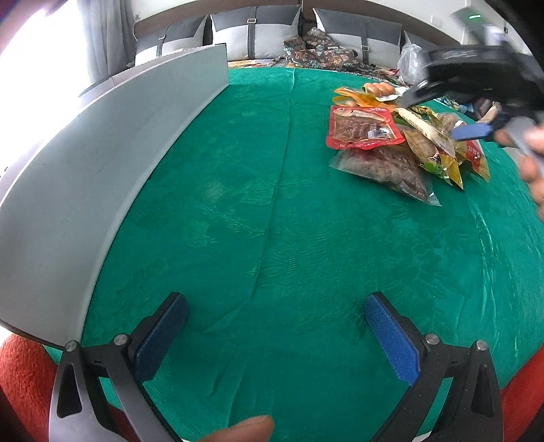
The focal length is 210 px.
I need to know: is the long grey box at pixel (112, 163) over 6 cm from the camera? (yes/no)

Yes

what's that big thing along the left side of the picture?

it's a long, pale grey box or bin with a smooth side.

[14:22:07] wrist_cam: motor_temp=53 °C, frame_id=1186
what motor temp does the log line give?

the log line gives a motor temp of 53 °C.

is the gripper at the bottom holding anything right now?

no, its two fingers are apart with nothing between them.

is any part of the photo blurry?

yes, the hand and dark device at the upper right look blurred, while most of the rest is fairly sharp.

